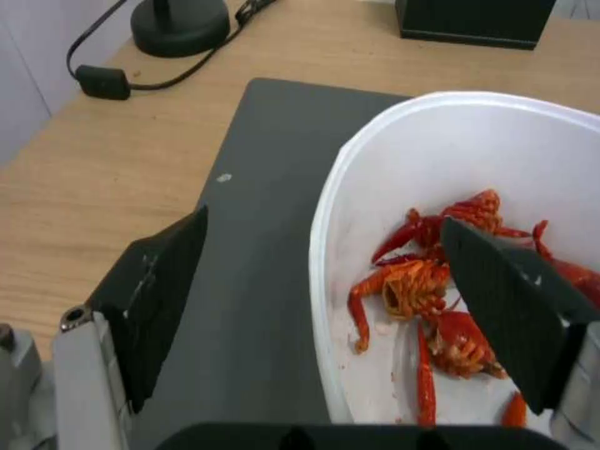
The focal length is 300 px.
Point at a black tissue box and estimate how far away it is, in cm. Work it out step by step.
Pixel: (513, 24)
Opposite edges: (399, 24), (544, 24)
Apparent span = 544 - 399 = 145 px
Physical span ≈ 20.3 cm
Distance from the camera = focal length × physical span / apparent span = 300 × 20.3 / 145 = 42.0 cm
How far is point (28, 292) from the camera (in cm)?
22.6
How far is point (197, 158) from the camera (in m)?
0.312
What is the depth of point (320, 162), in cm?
31.0
